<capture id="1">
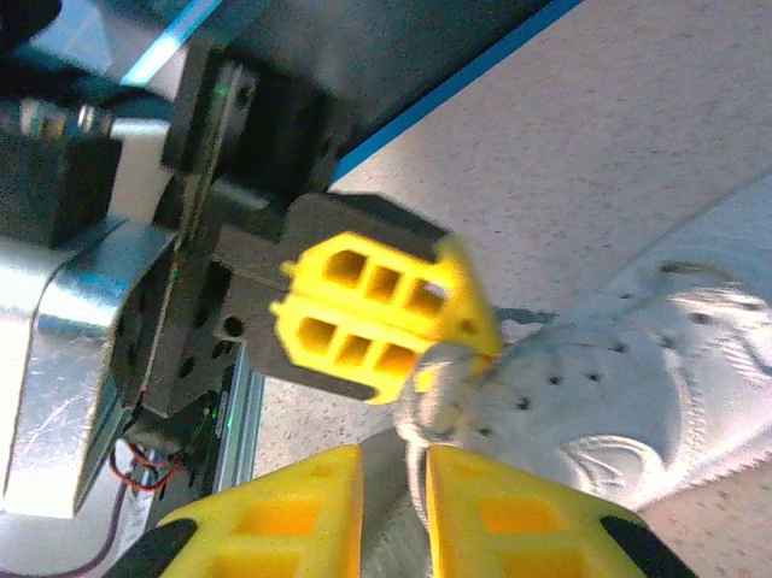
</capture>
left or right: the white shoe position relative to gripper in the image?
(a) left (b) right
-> (b)
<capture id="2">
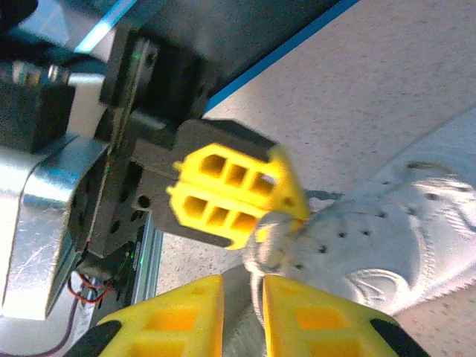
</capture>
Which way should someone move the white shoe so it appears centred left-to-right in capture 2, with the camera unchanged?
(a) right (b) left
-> (b)
